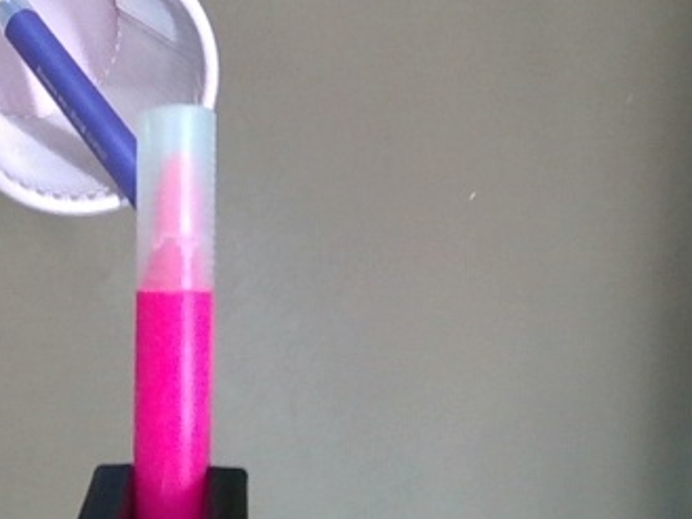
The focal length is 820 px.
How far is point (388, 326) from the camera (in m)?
0.519
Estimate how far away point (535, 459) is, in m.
0.660
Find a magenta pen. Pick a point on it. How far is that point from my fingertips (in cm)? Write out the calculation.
Where the fingertips would meet: pixel (174, 517), depth ≈ 16.4 cm
Magenta pen: pixel (173, 314), depth ≈ 14.7 cm
Forward = object depth − fingertip depth = 14.7 − 16.4 = -1.7 cm
Right of the fingertips ≈ 0.1 cm
Down from the fingertips ≈ -4.3 cm
Total distance = √(forward² + right² + down²) = √((-1.7)² + 0.1² + (-4.3)²) = 4.6 cm
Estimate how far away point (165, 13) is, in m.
0.295
